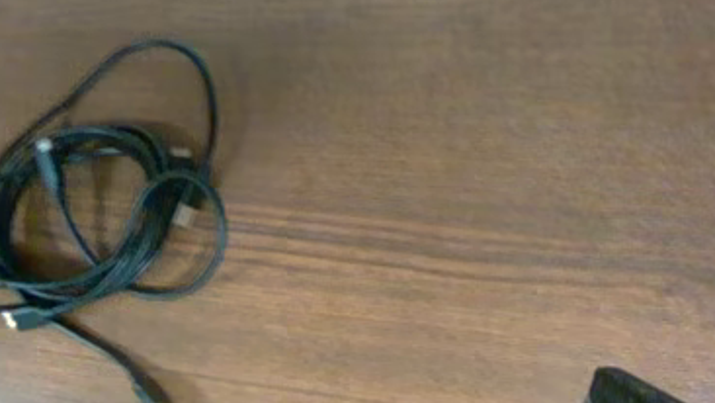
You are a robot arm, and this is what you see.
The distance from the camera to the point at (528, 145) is 38.0 cm.
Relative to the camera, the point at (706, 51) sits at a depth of 38.2 cm.
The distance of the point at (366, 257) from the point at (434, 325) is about 5.3 cm.
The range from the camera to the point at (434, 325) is 35.8 cm.
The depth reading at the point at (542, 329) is 35.0 cm.
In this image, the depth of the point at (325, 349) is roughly 36.1 cm.
